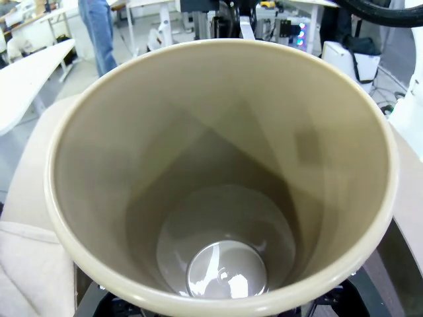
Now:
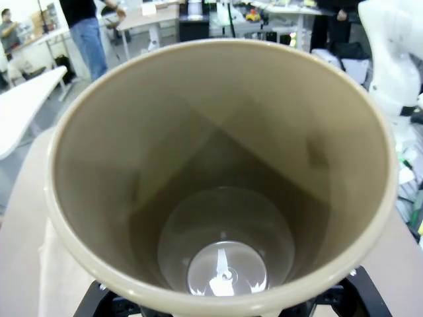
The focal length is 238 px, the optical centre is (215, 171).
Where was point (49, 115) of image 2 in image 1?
[49, 96]
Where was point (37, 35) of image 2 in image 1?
[38, 14]
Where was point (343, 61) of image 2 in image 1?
[355, 55]
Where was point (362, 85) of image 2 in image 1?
[370, 82]
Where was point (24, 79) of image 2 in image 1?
[23, 57]
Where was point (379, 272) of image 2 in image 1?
out of view
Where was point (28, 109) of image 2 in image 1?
[33, 81]
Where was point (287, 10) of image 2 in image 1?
[303, 0]
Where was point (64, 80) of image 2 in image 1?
[65, 61]
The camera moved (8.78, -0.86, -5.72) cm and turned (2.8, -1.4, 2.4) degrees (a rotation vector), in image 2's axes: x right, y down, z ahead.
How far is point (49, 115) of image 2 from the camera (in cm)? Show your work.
Match in image 1: (49, 96)
Lens distortion: too large to triangulate
Depth ≈ 231.0 cm
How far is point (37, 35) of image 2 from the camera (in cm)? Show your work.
Match in image 1: (38, 14)
Lens distortion: too large to triangulate
Depth ≈ 262.1 cm
